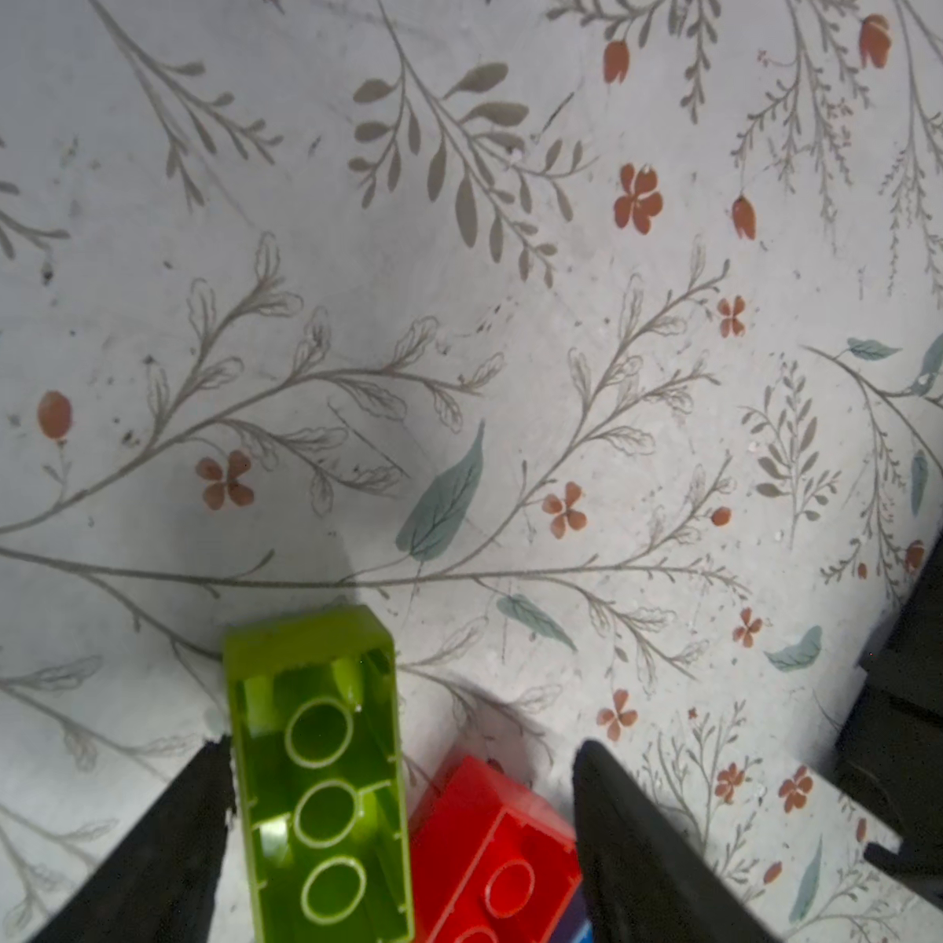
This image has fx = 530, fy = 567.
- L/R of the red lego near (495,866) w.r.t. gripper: right
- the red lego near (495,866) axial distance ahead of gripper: 0.6 centimetres
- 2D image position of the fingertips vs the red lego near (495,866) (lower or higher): higher
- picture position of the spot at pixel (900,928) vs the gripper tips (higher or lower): lower
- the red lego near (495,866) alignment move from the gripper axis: right 2.2 centimetres and down 4.0 centimetres
